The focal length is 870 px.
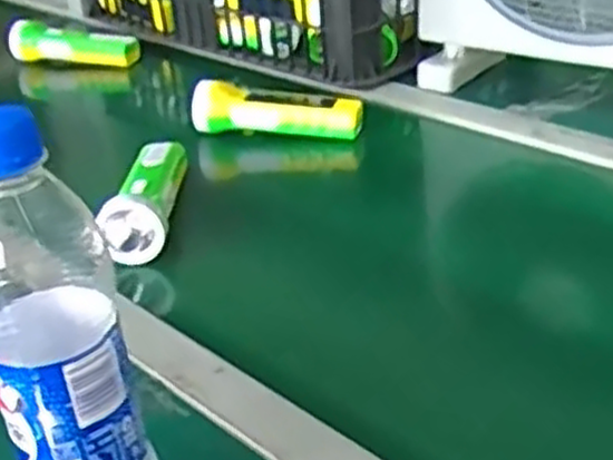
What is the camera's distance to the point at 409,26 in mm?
1037

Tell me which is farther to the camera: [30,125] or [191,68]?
[191,68]

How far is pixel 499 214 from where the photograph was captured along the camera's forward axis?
1035 millimetres

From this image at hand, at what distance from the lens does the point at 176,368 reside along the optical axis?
1.856ft

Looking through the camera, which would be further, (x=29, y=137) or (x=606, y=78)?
(x=606, y=78)

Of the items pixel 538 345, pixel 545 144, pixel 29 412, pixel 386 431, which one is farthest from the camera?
pixel 386 431

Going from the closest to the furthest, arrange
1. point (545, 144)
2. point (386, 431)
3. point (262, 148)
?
point (545, 144) < point (262, 148) < point (386, 431)

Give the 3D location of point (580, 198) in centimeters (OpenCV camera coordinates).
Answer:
(29.5, -3.4, 93.3)

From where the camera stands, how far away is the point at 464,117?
89.0 cm

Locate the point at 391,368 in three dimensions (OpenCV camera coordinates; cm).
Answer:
(11.5, 18.6, 117.2)

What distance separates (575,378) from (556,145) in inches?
13.12

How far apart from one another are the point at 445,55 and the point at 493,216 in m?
0.203

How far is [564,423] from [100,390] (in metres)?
0.801

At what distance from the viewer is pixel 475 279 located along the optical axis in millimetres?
1093

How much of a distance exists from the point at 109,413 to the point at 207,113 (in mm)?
567

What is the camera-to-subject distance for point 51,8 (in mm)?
1495

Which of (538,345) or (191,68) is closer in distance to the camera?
(538,345)

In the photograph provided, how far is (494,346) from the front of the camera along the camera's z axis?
1096 mm

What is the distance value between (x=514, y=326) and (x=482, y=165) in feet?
0.683

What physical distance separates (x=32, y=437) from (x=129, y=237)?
1.084 ft

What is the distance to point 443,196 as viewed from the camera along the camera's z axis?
107.1 cm

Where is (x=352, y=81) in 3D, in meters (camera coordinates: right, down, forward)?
(0.054, -0.172, 1.004)

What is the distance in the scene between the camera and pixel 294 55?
1069mm
